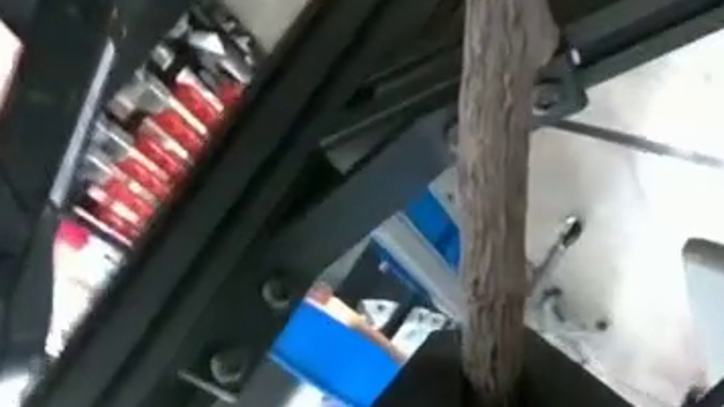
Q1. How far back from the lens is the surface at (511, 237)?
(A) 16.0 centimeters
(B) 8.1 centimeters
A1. (B) 8.1 centimeters

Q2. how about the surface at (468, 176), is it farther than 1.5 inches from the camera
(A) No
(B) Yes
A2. (B) Yes

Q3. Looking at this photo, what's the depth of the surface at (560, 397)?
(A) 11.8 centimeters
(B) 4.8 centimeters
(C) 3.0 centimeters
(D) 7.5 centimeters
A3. (D) 7.5 centimeters

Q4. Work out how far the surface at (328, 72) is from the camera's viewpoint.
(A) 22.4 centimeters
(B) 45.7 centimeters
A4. (A) 22.4 centimeters

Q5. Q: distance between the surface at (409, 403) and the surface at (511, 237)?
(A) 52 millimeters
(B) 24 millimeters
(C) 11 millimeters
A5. (B) 24 millimeters

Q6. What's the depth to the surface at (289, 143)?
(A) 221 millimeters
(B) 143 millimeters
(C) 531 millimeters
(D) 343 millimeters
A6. (A) 221 millimeters

